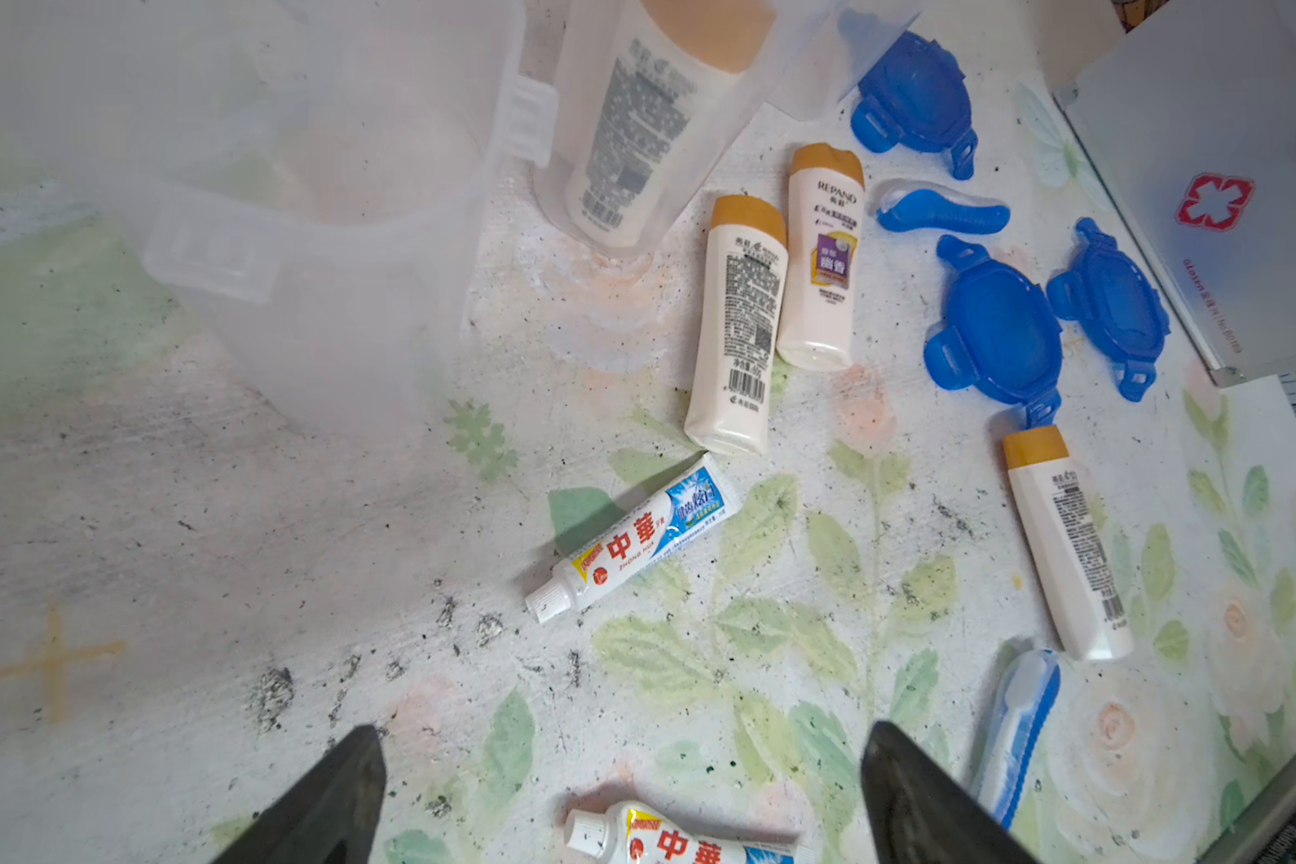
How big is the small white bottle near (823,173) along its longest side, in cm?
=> At full length, the small white bottle near (823,173) measures close to 12.2 cm.
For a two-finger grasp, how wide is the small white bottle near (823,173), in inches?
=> The width of the small white bottle near (823,173) is 1.3 in.
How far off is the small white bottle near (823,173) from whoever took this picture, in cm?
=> The z-distance from the camera to the small white bottle near (823,173) is 29.1 cm.
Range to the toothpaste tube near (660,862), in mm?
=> The distance between the lens and the toothpaste tube near (660,862) is 196 mm.
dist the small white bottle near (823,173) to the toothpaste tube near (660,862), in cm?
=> The toothpaste tube near (660,862) lies at a distance from the small white bottle near (823,173) of about 30.6 cm.
